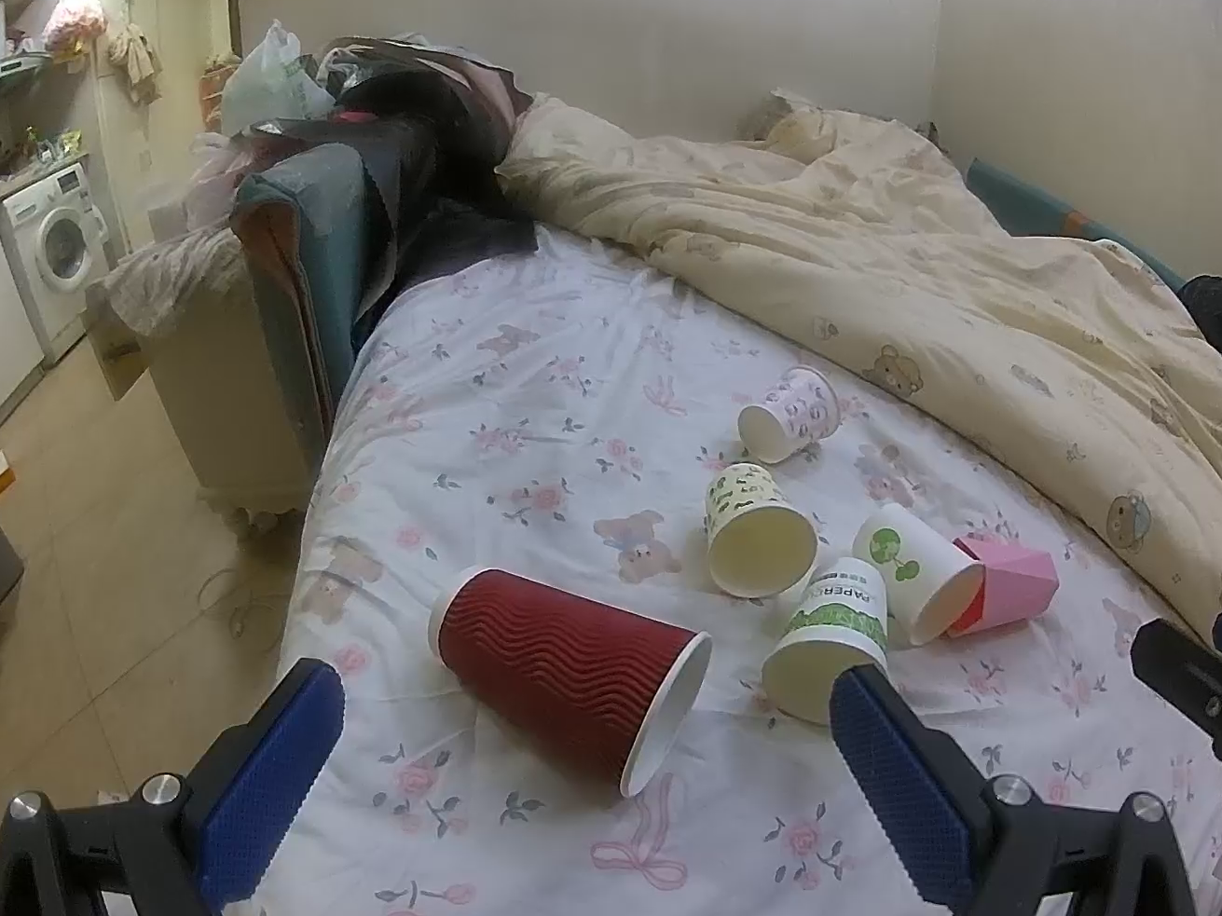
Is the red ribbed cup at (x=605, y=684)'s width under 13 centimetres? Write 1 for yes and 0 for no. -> 1
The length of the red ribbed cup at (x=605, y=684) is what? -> approximately 14.1 centimetres
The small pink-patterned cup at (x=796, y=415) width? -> approximately 5.4 centimetres
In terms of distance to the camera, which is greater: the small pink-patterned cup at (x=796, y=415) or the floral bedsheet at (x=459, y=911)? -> the small pink-patterned cup
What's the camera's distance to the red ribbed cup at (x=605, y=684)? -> approximately 23.0 centimetres
